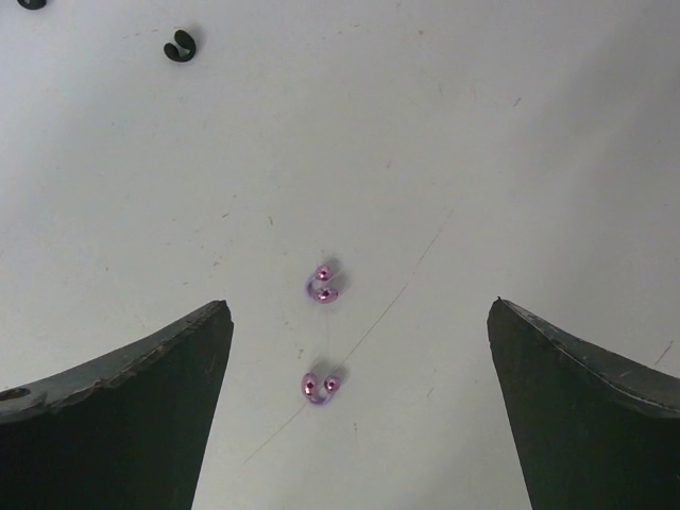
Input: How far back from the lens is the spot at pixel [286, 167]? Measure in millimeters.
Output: Approximately 384 millimeters.
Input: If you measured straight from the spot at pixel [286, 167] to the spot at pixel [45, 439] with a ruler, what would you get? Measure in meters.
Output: It comes to 0.34 meters.
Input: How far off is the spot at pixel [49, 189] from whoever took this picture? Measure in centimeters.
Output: 39 centimeters.
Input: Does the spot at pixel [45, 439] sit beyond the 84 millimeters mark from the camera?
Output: No
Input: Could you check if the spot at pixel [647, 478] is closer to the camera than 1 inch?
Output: No
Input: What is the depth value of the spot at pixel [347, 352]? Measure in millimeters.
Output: 360 millimeters from the camera.
